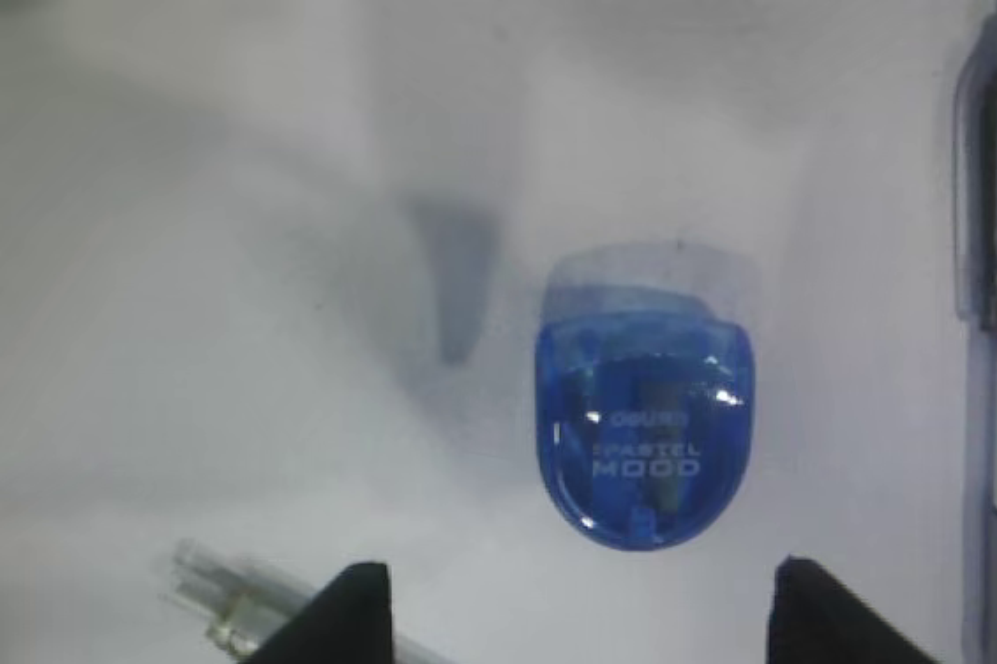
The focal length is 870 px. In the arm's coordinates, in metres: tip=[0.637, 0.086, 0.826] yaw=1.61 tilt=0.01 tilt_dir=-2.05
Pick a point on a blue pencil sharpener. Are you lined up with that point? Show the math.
Blue pencil sharpener: at (648, 426)
Going straight down, the gripper lands at: (580, 526)
Gap right in the picture ~ 0.011 m
Gap up in the picture ~ 0.019 m
Picture right, in the arm's axes = (cos(yaw), sin(yaw)) = (cos(1.61), sin(1.61)) = (-0.039, 0.999)
Picture up, in the arm's axes = (-sin(yaw), cos(yaw)) = (-0.999, -0.039)
Move = gap right * picture right + gap up * picture up = 0.011 * (-0.039, 0.999) + 0.019 * (-0.999, -0.039) = (-0.019, 0.010) m
New position = tip + move = (0.637, 0.086) + (-0.019, 0.010) = (0.618, 0.096) m
Distance to move = sqrt((-0.019)**2 + 0.010**2) = 0.021 m
Lined up (within 0.02 m)? 0.021 >= 0.02, so no
